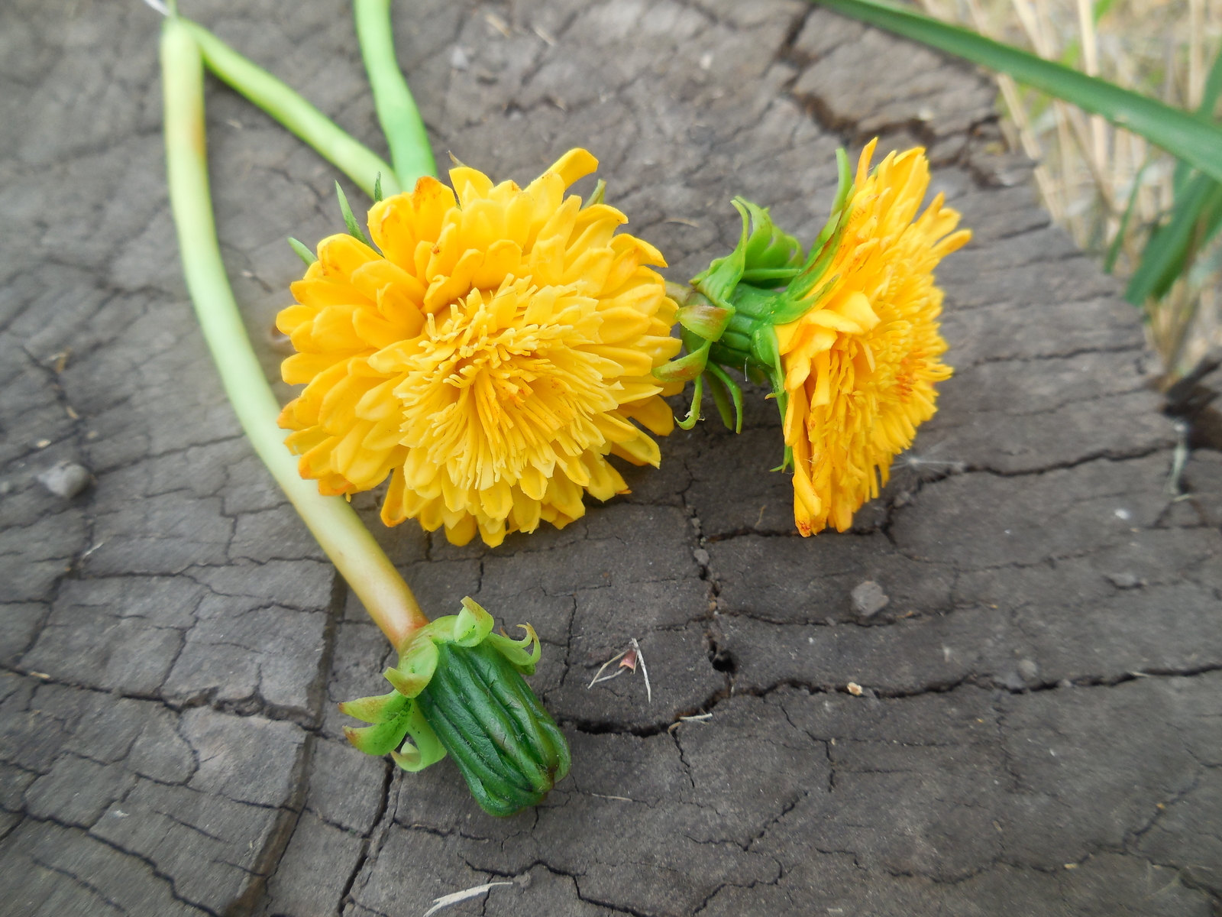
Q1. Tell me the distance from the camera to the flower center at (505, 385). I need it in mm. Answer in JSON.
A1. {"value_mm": 91}

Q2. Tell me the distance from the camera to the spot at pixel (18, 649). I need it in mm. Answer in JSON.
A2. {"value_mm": 98}

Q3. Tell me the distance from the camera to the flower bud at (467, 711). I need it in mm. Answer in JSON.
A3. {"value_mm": 86}

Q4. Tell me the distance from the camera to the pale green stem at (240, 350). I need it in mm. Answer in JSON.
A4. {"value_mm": 117}

